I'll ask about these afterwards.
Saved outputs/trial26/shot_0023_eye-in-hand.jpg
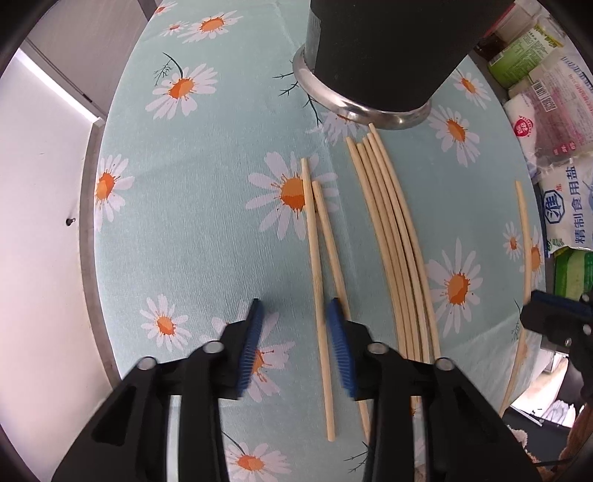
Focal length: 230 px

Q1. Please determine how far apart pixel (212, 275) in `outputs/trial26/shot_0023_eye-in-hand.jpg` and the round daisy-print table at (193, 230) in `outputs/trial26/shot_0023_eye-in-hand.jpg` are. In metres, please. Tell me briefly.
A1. About 0.030 metres, straight-line.

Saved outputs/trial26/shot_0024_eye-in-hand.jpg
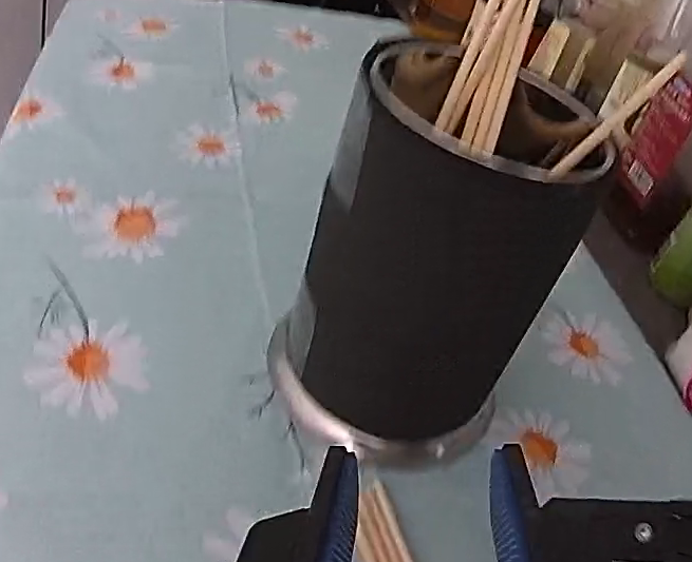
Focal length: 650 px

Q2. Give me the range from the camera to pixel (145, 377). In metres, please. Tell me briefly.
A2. It's roughly 0.306 metres from the lens.

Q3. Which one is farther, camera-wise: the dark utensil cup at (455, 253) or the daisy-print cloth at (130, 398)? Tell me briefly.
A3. The daisy-print cloth sits farther back.

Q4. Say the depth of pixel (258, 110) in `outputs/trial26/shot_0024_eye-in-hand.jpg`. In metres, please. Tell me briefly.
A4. Its depth is about 0.513 metres.

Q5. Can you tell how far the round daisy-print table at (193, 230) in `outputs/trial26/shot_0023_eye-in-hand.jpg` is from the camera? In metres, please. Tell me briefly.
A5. The camera is 0.129 metres from the round daisy-print table at (193, 230) in `outputs/trial26/shot_0023_eye-in-hand.jpg`.

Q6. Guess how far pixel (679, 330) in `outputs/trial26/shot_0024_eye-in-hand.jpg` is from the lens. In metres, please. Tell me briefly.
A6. It's roughly 0.436 metres from the lens.

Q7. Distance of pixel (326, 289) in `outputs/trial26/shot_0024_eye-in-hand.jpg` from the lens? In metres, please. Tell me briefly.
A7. About 0.271 metres from the camera.

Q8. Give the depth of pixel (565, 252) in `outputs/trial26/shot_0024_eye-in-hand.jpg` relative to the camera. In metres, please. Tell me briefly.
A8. It's about 0.241 metres away.

